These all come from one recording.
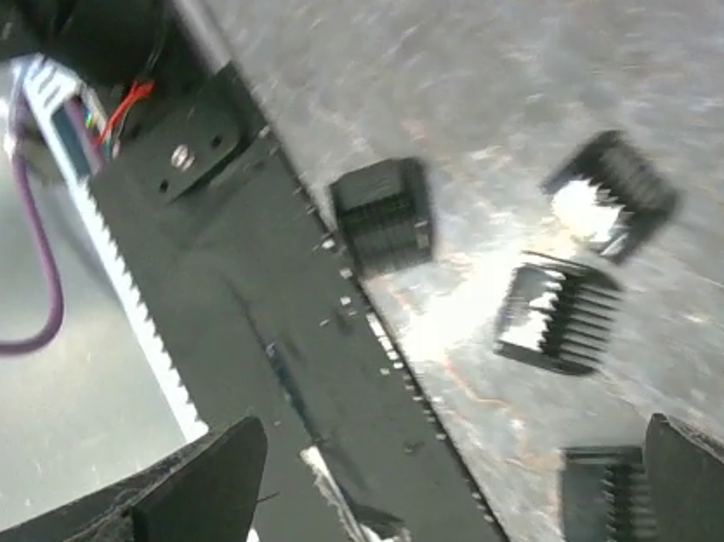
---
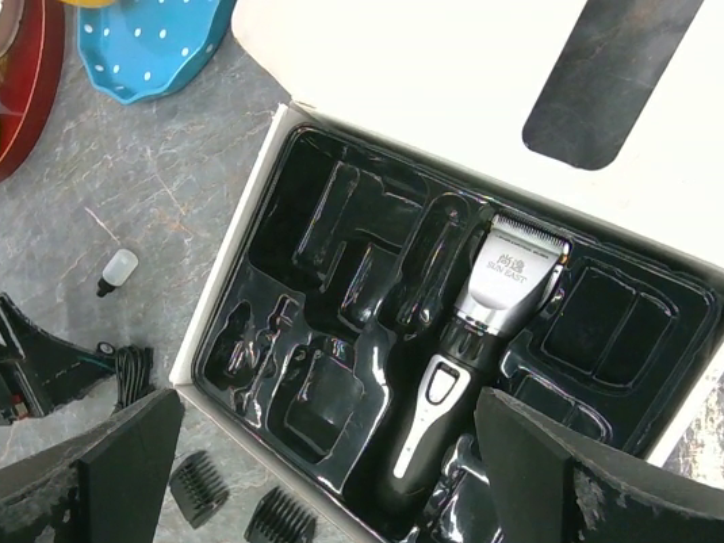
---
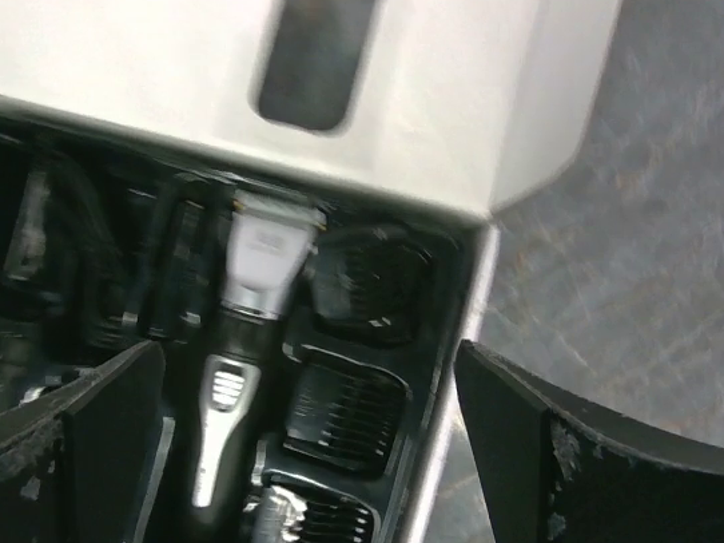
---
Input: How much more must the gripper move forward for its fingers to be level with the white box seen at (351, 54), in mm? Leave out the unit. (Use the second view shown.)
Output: 233
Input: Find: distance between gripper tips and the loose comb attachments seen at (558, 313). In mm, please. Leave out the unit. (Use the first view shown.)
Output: 167
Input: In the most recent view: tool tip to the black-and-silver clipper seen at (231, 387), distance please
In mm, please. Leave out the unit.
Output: 107
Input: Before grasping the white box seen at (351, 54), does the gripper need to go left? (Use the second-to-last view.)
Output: no
